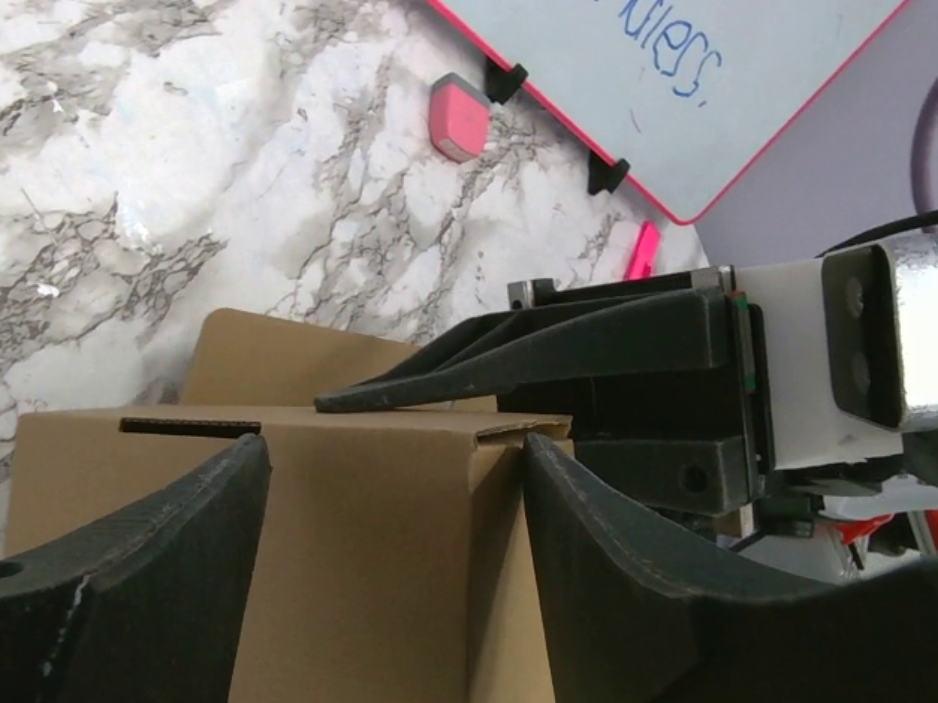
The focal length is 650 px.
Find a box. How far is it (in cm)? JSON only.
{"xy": [392, 609], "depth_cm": 13.6}
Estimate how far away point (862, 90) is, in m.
0.632
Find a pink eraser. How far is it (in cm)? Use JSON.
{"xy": [458, 103], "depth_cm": 46.1}
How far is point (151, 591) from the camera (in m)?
0.084
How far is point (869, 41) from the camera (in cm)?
58.8
